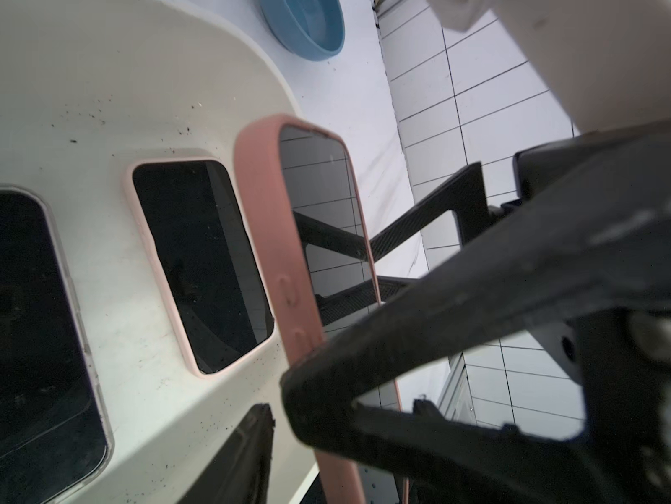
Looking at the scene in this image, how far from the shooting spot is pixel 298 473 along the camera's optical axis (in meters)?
0.196

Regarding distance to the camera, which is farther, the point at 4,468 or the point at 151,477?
the point at 151,477

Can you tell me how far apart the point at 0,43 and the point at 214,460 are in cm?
18.8

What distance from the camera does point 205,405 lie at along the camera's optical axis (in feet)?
0.681

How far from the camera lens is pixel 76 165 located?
16.4cm

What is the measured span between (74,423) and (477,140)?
625 millimetres

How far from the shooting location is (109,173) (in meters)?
0.176

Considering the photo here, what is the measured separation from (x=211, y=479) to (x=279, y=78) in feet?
0.694

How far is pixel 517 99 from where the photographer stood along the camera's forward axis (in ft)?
1.580

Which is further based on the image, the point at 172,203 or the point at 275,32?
the point at 275,32

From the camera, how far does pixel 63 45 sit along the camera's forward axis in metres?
0.135

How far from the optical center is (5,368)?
0.433 ft

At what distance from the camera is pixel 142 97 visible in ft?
0.612

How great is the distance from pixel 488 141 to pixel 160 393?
0.592 metres

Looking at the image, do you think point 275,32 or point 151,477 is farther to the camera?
point 275,32

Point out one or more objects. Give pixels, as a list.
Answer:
- blue bowl (305, 27)

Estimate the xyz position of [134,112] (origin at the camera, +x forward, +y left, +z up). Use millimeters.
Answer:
(189, 136, 89)

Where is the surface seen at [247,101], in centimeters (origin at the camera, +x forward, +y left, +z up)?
(20.9, 6.6, 10.5)
